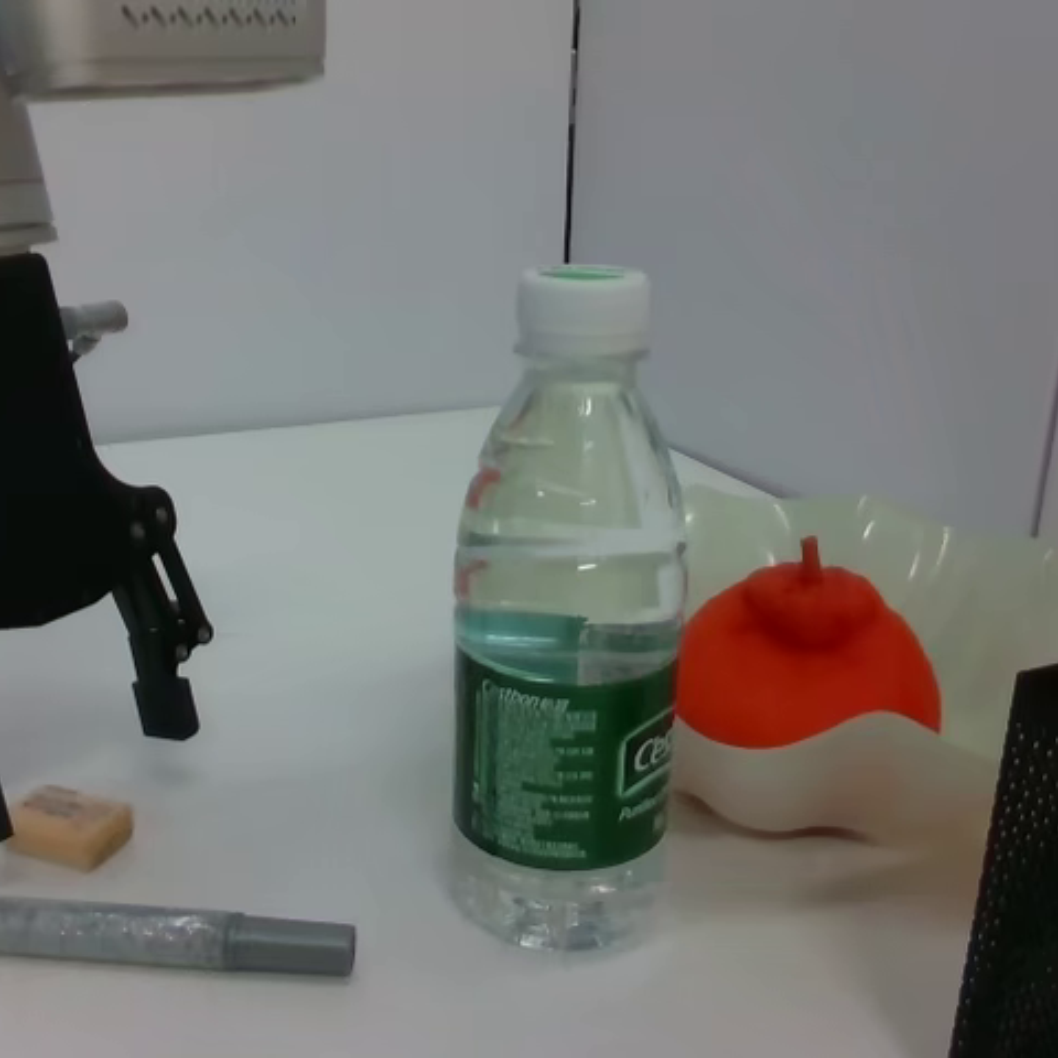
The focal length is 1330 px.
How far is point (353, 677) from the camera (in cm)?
51.7
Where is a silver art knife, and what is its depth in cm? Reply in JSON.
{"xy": [139, 933], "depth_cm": 34.8}
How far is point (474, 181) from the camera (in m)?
0.862
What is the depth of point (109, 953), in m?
0.348
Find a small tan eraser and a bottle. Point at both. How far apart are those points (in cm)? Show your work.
Small tan eraser: pixel (73, 823), depth ~ 39.3 cm
Bottle: pixel (569, 706), depth ~ 32.9 cm
Gap in the image plane ~ 14.5 cm
Depth gap = 39.3 - 32.9 = 6.4 cm
Distance = sqrt(gap in the image plane**2 + depth gap**2) = sqrt(14.5**2 + 6.4**2) = 15.8 cm
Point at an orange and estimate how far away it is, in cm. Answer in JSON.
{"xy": [805, 651], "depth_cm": 41.7}
